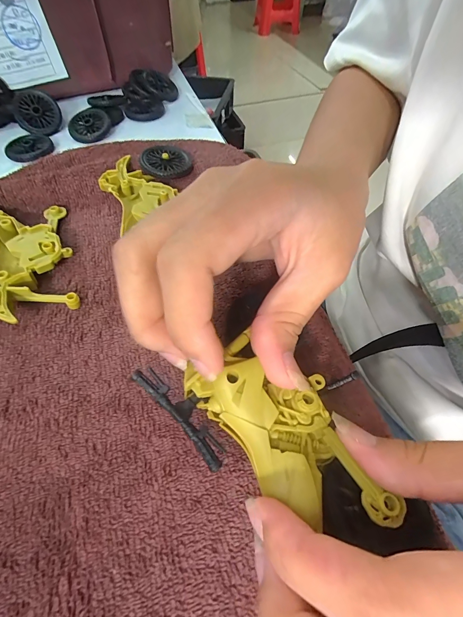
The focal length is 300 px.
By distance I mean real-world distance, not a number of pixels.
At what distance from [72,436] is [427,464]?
13.5cm

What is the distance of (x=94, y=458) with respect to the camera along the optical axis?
0.401 ft

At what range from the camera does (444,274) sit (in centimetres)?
19.8

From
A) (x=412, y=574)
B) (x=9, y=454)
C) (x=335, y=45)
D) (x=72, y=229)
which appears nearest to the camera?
(x=412, y=574)

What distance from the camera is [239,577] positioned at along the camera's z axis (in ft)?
0.33

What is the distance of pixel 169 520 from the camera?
11.0 centimetres

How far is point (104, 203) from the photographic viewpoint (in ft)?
0.72

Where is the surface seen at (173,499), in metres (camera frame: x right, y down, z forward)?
(-0.023, 0.075, 0.115)

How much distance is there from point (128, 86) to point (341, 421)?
1.229ft

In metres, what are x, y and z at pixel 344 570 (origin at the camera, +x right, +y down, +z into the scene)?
(0.026, 0.062, 0.069)

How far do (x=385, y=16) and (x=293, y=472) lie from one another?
0.30m

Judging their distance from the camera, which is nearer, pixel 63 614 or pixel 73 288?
pixel 63 614

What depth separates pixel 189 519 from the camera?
111mm

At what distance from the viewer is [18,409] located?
5.23 inches

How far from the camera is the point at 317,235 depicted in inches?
4.69

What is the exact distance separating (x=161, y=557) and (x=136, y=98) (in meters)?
0.37

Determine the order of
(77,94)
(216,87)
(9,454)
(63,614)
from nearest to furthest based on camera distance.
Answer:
(63,614) < (9,454) < (77,94) < (216,87)

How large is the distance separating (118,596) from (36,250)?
0.18m

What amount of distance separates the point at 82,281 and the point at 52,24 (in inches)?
11.18

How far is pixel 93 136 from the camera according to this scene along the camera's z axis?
27.6 cm

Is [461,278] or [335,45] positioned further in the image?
[335,45]

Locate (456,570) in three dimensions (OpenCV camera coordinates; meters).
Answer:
(0.048, 0.057, 0.064)

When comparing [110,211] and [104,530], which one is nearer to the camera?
[104,530]
